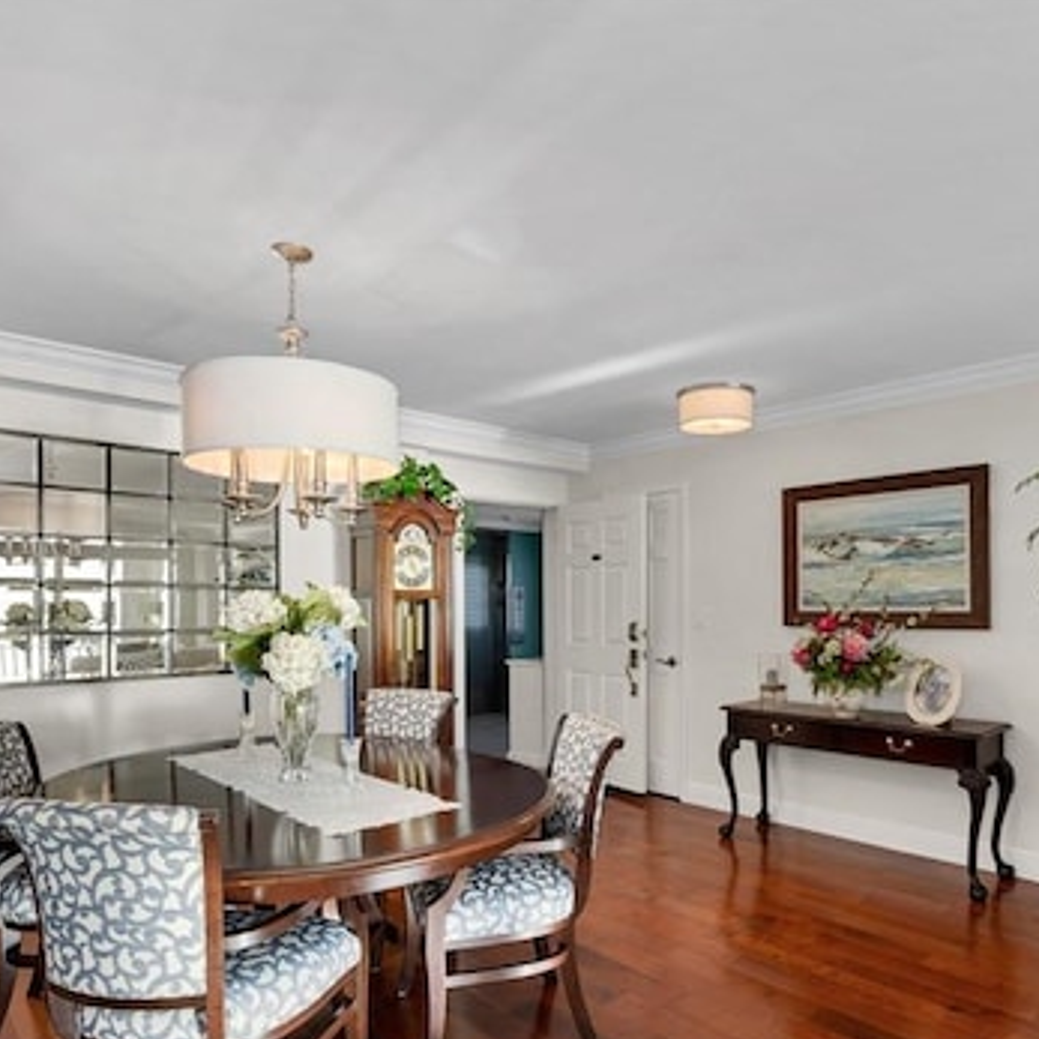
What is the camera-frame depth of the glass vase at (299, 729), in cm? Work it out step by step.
Edge pixels: (297, 689), (297, 781)
Real span across the line of sight ≈ 27.7 cm
Span in the image = 781 - 689 = 92 px
Focal length ≈ 840 px
Distance = focal length · real span / span in the image = 840 · 27.7 / 92 = 252.9 cm
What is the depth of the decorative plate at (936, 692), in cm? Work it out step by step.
Edge pixels: (931, 657), (931, 727)
Real span across the line of sight ≈ 32.8 cm
Span in the image = 727 - 657 = 70 px
Distance = focal length · real span / span in the image = 840 · 32.8 / 70 = 393.6 cm
